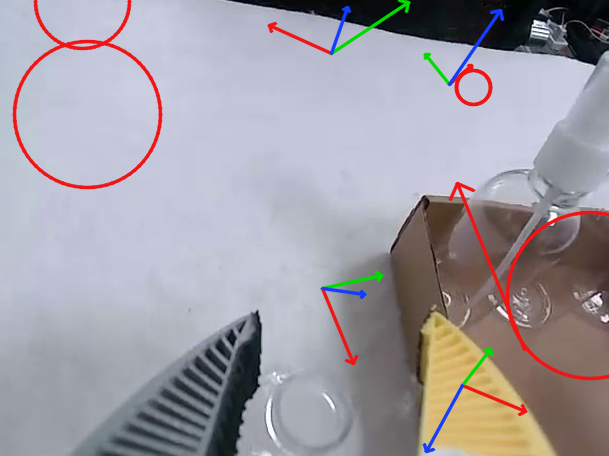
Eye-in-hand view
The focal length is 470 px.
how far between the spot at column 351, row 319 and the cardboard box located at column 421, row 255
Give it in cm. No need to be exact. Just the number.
5

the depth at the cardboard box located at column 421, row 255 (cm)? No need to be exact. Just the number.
22

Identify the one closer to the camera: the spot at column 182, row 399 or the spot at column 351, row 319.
spot at column 182, row 399

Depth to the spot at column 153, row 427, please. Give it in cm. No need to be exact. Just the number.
8

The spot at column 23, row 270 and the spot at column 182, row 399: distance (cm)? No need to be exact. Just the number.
17

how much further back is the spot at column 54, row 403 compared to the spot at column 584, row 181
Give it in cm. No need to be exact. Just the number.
3

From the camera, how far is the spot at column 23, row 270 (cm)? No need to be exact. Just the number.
22

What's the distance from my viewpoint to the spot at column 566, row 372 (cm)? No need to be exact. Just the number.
24

